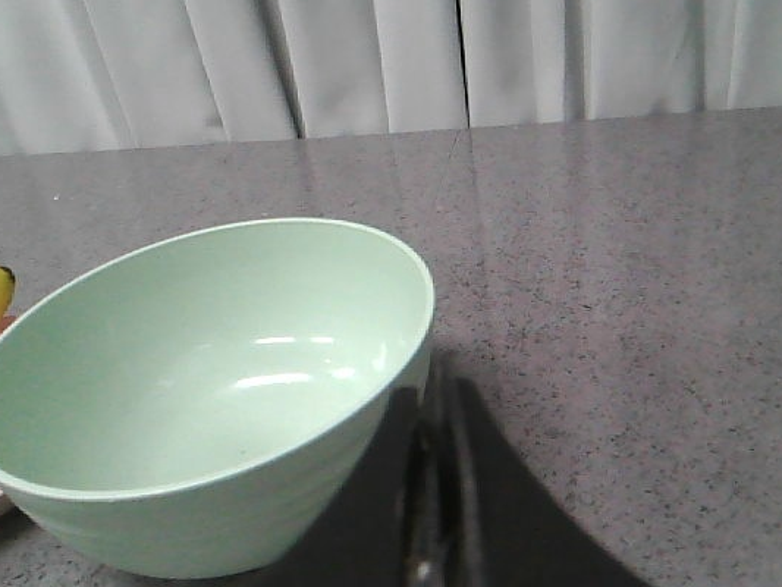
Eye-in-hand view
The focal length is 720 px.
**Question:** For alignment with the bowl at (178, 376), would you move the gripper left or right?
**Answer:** Left.

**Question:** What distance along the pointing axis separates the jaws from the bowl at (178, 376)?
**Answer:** 24.3 centimeters.

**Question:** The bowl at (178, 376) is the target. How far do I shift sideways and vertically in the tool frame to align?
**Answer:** 13.6 centimeters to the left; 13.5 centimeters down.

